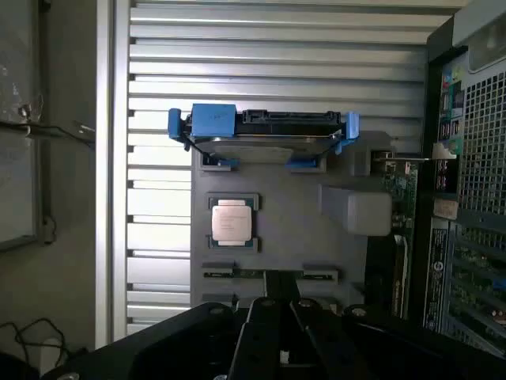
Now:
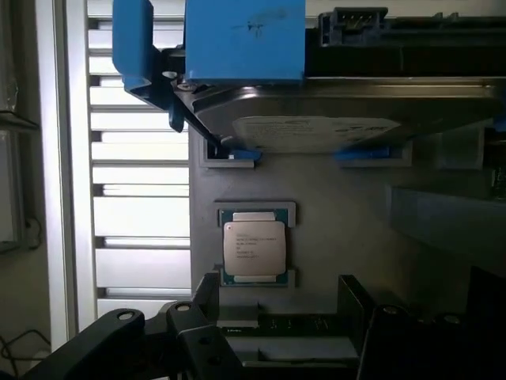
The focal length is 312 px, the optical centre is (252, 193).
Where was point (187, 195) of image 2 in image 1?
[190, 189]
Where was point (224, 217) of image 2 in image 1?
[213, 202]
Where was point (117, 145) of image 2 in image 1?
[144, 154]
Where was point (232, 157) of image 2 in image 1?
[219, 164]
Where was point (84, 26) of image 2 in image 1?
[126, 78]
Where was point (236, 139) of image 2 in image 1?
[217, 154]
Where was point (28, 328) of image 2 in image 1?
[39, 316]
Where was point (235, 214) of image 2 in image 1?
[219, 201]
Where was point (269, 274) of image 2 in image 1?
[240, 240]
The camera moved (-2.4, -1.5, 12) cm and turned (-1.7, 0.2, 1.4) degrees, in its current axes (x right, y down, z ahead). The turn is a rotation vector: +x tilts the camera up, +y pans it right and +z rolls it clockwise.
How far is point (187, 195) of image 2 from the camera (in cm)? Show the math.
Same point in image 1: (190, 189)
Lens distortion: small
With the camera's turn undone = (190, 189) rotated by (1.7, -0.2, -1.4) degrees = (189, 181)
Shift in y = 181 − 195 = -14 px
Pixels from centre = 181 − 193 = -12 px
Depth = (focal length × move down − pixels from centre × move ahead) ÷ shift = (312 × (-1.5) − (-12) × 12) ÷ (-14) = (-468 − (-144)) ÷ (-14) = -324 ÷ (-14) = 23.1 cm
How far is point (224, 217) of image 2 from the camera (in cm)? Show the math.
Same point in image 1: (213, 202)
Lens distortion: small
With the camera's turn undone = (213, 202) rotated by (1.7, -0.2, -1.4) degrees = (212, 194)
Shift in y = 194 − 217 = -23 px
Pixels from centre = 194 − 193 = 1 px
Depth = (focal length × move down − pixels from centre × move ahead) ÷ shift = (312 × (-1.5) − 1 × 12) ÷ (-23) = (-468 − 12) ÷ (-23) = -480 ÷ (-23) = 20.9 cm
